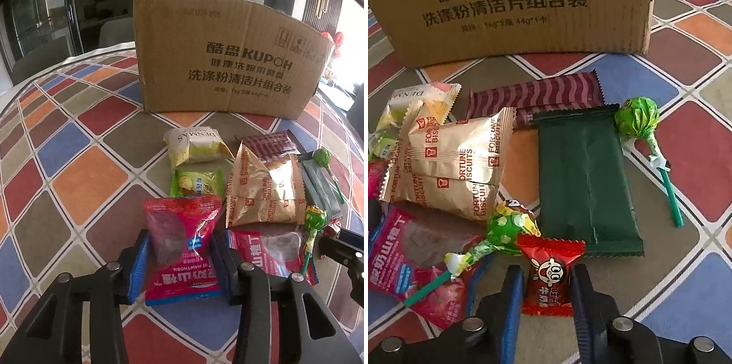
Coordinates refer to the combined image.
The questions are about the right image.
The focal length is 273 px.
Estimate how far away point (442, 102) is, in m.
0.179
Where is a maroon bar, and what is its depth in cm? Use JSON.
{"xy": [538, 94], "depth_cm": 17.2}
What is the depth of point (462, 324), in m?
0.074
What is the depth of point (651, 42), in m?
0.198
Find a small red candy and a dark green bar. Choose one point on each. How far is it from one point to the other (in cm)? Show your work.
Small red candy: at (550, 275), depth: about 11.2 cm
Dark green bar: at (587, 182), depth: about 13.7 cm
Offset in the image plane: about 4.5 cm
Depth offset = 13.7 - 11.2 = 2.5 cm
Total distance = sqrt(offset in the image plane^2 + depth offset^2) = sqrt(4.5^2 + 2.5^2) = 5.1 cm
